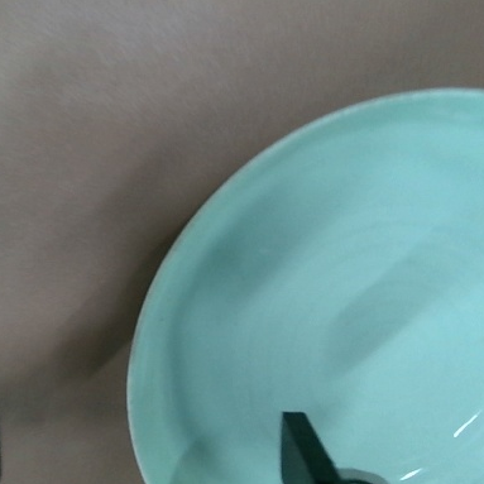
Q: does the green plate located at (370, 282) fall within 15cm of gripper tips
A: Yes.
